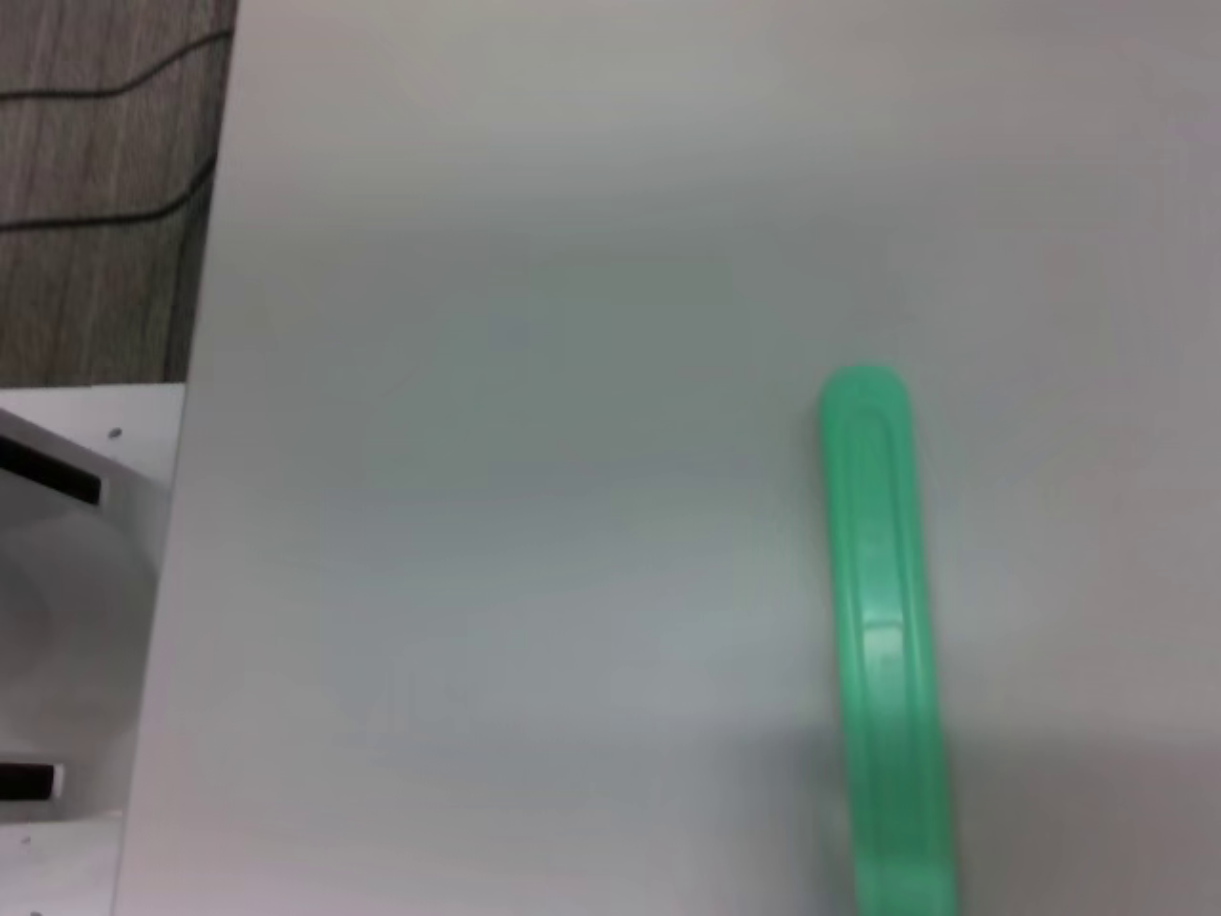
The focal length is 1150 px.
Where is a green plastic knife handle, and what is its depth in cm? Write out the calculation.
Position in the image: (884, 638)
Edge pixels: (837, 646), (931, 638)
Size in the image = √((931 - 837)² + (646 - 638)²) = 94 px
Physical size ≈ 1.5 cm
Distance = focal length · physical size / size in the image = 1150 · 1.5 / 94 = 18.4 cm
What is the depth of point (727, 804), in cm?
19.4
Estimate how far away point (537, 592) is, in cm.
20.9
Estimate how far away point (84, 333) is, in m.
1.165
